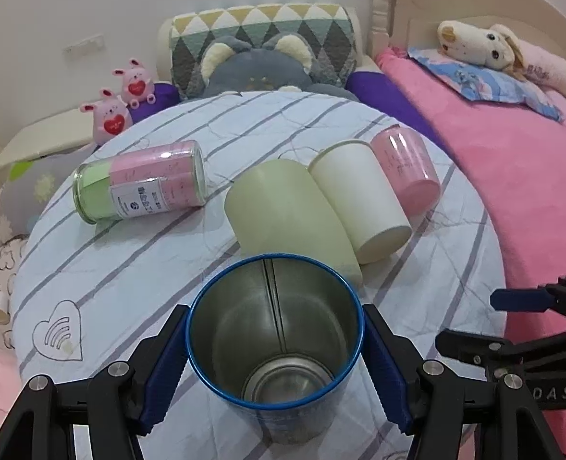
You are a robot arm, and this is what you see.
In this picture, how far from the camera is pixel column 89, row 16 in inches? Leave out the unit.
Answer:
32.2
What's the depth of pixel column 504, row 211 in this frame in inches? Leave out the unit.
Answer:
18.9
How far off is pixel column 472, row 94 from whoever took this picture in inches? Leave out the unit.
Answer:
29.1
